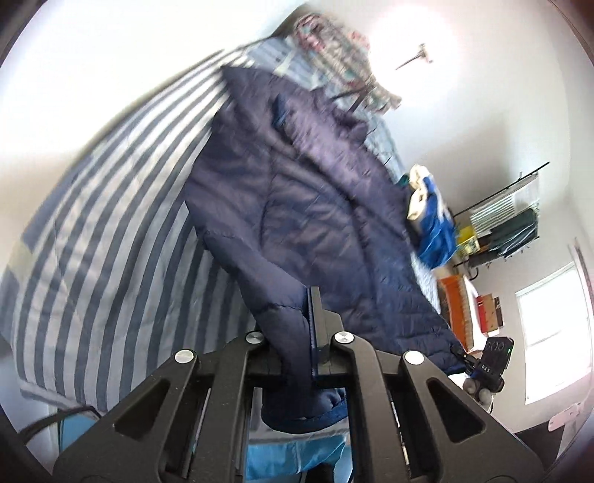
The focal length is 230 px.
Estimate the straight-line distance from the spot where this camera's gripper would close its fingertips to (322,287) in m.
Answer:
0.17

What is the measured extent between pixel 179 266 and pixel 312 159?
30.8 cm

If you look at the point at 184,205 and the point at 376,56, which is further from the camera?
the point at 376,56

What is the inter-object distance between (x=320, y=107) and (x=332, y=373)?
64.3 centimetres

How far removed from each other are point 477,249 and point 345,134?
244.6 cm

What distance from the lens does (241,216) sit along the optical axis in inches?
10.35

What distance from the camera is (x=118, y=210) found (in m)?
0.17

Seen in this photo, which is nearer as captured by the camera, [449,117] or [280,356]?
[280,356]

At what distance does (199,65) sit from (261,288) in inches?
18.37

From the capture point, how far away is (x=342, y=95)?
63.6 centimetres

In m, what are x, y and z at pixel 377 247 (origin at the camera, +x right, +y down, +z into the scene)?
(0.159, 0.025, 0.435)

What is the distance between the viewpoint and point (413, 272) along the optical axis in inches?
21.46

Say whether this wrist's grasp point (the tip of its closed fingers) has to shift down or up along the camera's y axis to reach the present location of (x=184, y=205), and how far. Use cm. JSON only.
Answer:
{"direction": "up", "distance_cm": 6.8}

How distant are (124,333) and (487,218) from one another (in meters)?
2.63

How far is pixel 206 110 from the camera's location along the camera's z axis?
31.1 centimetres

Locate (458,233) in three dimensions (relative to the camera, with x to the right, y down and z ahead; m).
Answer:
(1.735, -0.021, 2.021)

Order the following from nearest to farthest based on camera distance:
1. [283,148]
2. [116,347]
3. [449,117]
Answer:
1. [116,347]
2. [283,148]
3. [449,117]

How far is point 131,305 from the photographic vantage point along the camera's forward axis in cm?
15.6

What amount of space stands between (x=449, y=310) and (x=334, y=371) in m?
2.06

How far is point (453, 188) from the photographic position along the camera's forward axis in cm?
199.1

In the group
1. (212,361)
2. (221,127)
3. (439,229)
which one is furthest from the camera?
(439,229)

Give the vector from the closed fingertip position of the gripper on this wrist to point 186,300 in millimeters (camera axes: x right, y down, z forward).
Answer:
(-104, 27, 64)

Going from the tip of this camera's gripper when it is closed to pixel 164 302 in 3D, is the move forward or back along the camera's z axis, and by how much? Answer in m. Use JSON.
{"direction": "forward", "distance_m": 0.048}

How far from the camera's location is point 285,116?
40.3 cm

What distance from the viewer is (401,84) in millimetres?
552

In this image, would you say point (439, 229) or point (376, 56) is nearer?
point (376, 56)

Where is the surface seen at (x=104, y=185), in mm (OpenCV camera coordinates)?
(-195, -50, 168)
